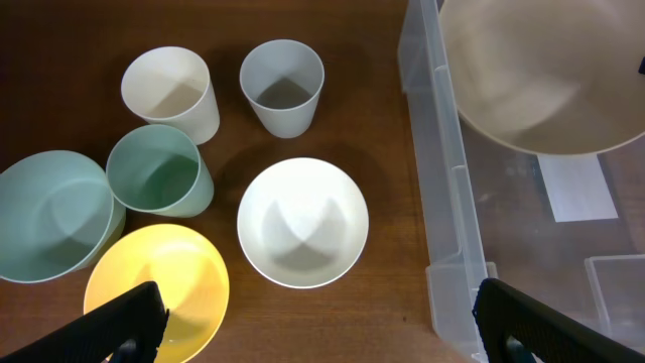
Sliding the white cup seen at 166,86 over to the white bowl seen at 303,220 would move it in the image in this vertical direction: down.
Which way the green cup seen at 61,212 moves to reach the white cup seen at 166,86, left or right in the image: right.
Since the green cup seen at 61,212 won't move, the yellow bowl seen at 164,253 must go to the left in the image to meet it.
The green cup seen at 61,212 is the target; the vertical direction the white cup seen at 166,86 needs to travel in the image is down.
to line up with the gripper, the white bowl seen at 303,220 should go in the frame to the right.
